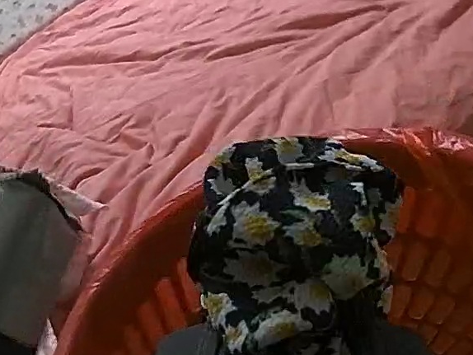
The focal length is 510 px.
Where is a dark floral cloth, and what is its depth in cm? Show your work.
Pixel: (294, 228)
Opposite edges: (199, 289), (371, 313)
Span in the image = √((371 − 199)² + (313 − 289)²) = 174 px
Physical span ≈ 3.2 cm
Distance = focal length × physical span / span in the image = 510 × 3.2 / 174 = 9.4 cm
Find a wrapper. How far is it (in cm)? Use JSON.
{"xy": [10, 260], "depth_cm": 13.8}
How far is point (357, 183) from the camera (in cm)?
9.9
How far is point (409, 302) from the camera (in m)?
0.351
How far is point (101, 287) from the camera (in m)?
0.275
